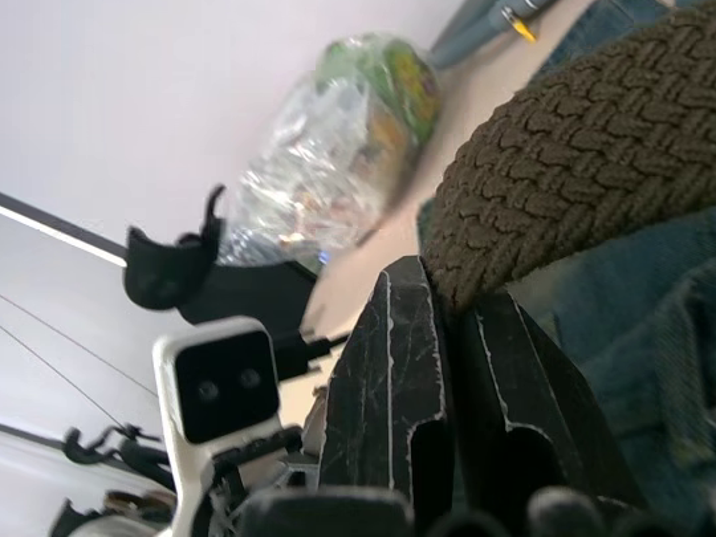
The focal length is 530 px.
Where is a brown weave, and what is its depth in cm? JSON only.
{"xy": [613, 154], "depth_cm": 7.0}
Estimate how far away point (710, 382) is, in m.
0.15
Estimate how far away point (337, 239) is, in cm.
69.1
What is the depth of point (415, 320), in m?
0.07
